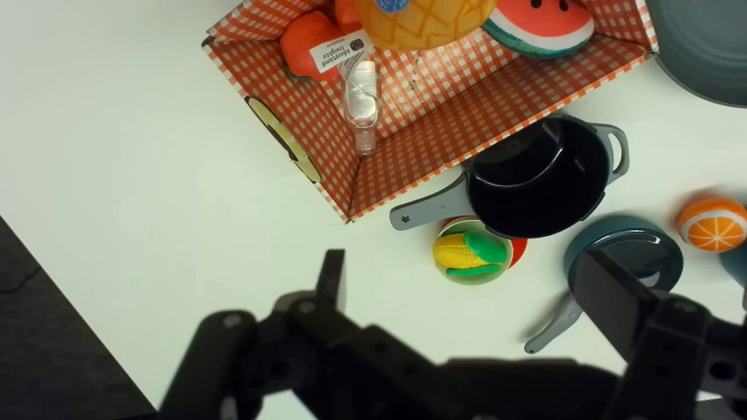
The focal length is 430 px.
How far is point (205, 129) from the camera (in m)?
0.44
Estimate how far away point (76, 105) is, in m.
0.44
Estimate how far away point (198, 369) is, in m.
0.09
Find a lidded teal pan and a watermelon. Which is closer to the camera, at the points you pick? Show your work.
Lidded teal pan: at (635, 251), depth ~ 44.7 cm
Watermelon: at (543, 27), depth ~ 31.4 cm
Compare the depths: 31.4 < 44.7
Answer: watermelon
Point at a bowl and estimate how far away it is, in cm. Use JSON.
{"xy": [470, 279], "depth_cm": 45.2}
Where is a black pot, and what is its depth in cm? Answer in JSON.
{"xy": [537, 198], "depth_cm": 41.9}
